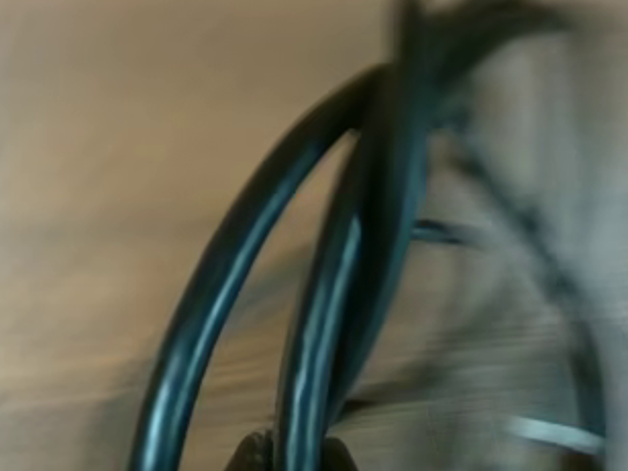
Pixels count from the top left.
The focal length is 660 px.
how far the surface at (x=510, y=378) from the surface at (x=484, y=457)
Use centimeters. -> 3.3 cm
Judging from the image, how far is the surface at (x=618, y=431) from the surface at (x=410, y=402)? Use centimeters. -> 10.1 cm
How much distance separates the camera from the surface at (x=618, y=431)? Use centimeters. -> 28.4 cm
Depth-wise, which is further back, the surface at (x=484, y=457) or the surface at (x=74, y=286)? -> the surface at (x=484, y=457)
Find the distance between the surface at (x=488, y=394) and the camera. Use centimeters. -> 26.2 cm
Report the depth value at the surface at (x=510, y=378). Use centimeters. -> 26.5 cm
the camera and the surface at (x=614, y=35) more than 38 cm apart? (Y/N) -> N
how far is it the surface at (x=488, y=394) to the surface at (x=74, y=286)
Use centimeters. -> 16.2 cm
